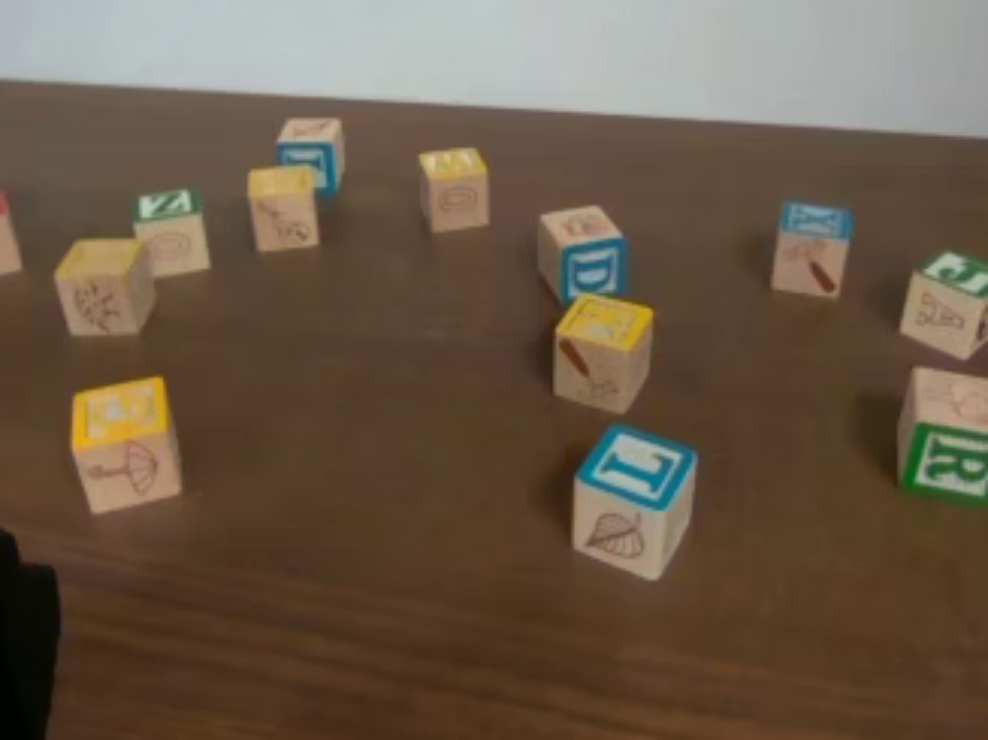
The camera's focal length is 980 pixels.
> Please report the left/right offset of the wooden block at (632, 493) from the gripper. Report lengths in mm.
Right 37 millimeters.
> remaining gripper advance to the wooden block at (632, 493)? Report lengths in mm.
Approximately 164 millimeters.
